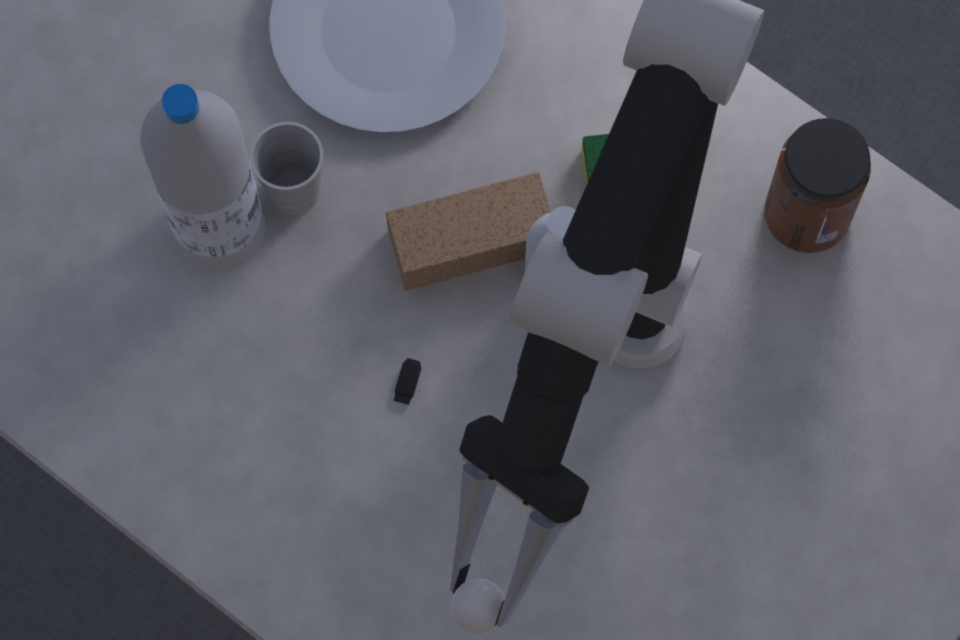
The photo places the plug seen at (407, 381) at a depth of 2.22 m.
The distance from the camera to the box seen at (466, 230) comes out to 2.22 m.
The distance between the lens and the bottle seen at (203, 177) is 2.04 m.
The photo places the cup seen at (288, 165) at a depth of 2.28 m.
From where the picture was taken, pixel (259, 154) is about 2.22 m away.
